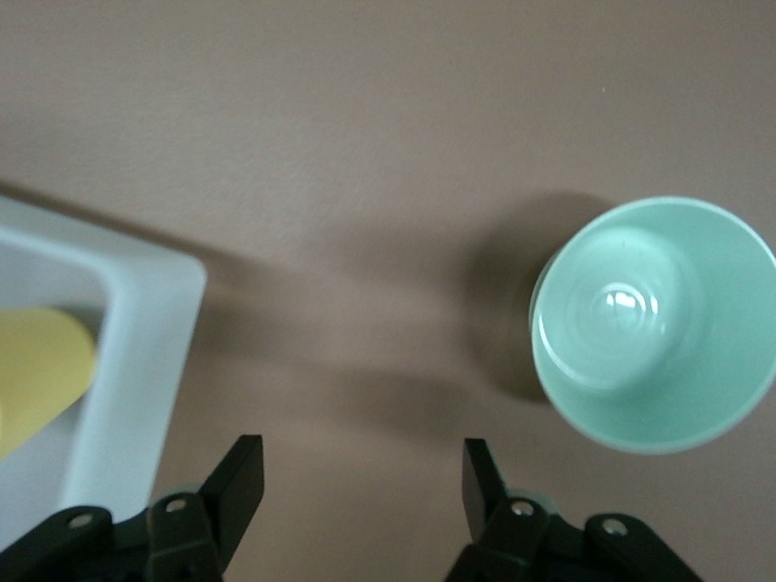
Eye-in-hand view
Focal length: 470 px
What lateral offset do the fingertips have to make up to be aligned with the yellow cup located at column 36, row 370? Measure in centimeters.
left 15.2 cm
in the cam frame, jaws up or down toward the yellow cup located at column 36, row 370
up
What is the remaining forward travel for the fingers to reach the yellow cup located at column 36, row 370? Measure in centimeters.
5.0 cm
